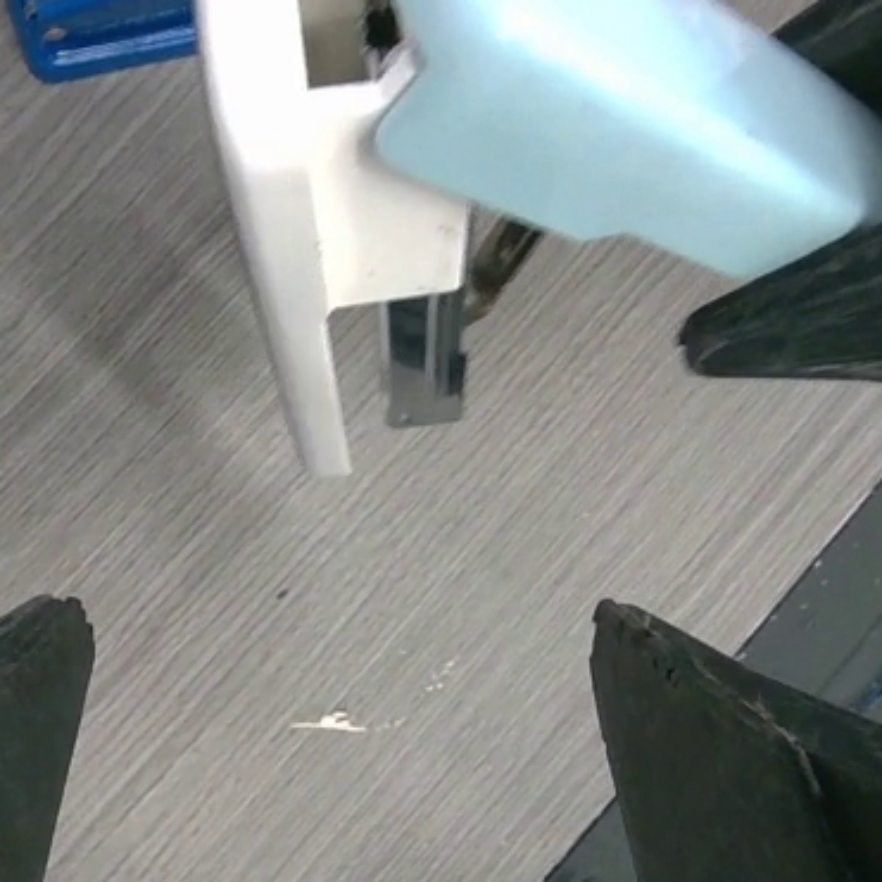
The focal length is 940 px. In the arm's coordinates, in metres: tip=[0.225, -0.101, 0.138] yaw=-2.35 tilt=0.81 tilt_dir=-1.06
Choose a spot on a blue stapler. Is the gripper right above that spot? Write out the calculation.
Blue stapler: at (98, 1)
Going straight down, the gripper lands at: (216, 525)
Offset right in the image ≈ -0.031 m
Offset up in the image ≈ 0.124 m
Image right, in the arm's axes = (cos(yaw), sin(yaw)) = (cos(-2.35), sin(-2.35)) = (-0.703, -0.711)
Image up, in the arm's axes = (-sin(yaw), cos(yaw)) = (0.711, -0.703)
Move = offset right × image right + offset up × image up = -0.031 × (-0.703, -0.711) + 0.124 × (0.711, -0.703) = (0.110, -0.065) m
New position = tip + move = (0.225, -0.101) + (0.110, -0.065) = (0.335, -0.166) m
Distance to move = √(0.110² + (-0.065)²) = 0.128 m
Lined up (within 0.02 m)? 0.128 ≥ 0.02, so no
